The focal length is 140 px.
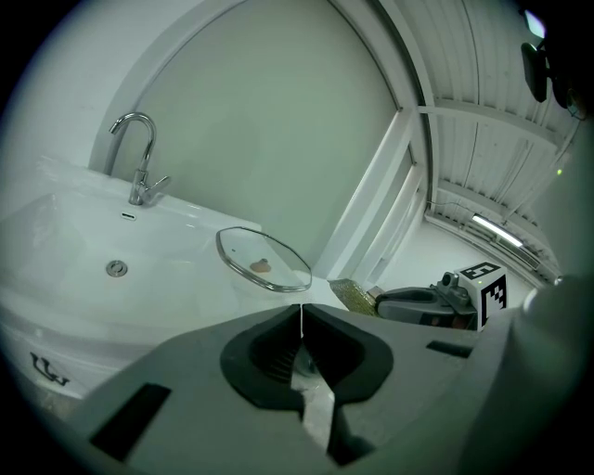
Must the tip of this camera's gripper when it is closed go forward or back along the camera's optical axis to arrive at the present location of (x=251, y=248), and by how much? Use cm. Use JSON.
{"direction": "forward", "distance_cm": 35.5}

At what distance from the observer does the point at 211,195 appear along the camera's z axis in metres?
0.615

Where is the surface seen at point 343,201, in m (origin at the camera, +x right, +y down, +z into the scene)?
(0.416, -0.325, 1.230)

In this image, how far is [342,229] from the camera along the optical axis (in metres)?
1.301

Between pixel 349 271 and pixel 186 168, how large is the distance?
2.042m

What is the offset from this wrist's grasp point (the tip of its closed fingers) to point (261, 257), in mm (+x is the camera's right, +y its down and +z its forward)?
(-133, 15, 350)

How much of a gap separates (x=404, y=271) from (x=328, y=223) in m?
2.933

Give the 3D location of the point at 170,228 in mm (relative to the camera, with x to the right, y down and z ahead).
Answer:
(-424, -28, 369)

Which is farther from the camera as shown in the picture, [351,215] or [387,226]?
[387,226]

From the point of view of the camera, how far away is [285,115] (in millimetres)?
621

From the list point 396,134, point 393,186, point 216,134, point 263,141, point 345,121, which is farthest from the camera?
point 393,186

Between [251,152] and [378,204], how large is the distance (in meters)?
1.173

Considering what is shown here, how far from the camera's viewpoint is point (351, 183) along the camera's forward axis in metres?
1.179

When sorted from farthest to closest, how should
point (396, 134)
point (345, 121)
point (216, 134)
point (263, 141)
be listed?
point (396, 134) > point (345, 121) > point (263, 141) > point (216, 134)

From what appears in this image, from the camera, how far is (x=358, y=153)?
1065 mm

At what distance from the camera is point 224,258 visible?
0.278m

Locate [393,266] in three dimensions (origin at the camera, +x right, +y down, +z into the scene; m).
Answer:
(2.200, 0.690, 2.868)

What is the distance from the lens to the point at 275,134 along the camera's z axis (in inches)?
25.48

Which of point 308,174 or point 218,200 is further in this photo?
point 308,174

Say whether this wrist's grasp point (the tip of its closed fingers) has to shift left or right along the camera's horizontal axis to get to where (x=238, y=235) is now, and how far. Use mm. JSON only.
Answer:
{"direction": "left", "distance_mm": 214}

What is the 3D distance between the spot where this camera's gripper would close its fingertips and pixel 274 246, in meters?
0.480

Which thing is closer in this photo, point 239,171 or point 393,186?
point 239,171

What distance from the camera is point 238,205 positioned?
0.724m

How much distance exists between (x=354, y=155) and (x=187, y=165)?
46.02 inches

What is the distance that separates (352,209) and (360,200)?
111 mm

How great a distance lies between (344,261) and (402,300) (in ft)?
4.143

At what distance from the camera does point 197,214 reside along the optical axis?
474 millimetres
